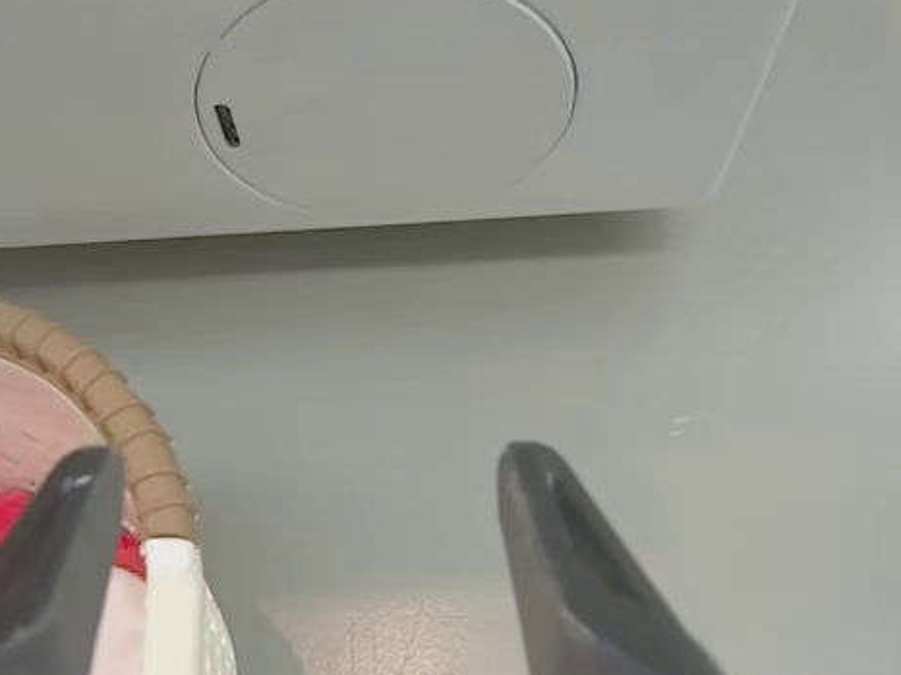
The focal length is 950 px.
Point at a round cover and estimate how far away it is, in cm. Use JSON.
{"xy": [387, 88], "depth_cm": 27.2}
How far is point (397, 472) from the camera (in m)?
0.346
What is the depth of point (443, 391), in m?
0.357
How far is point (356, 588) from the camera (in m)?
0.330
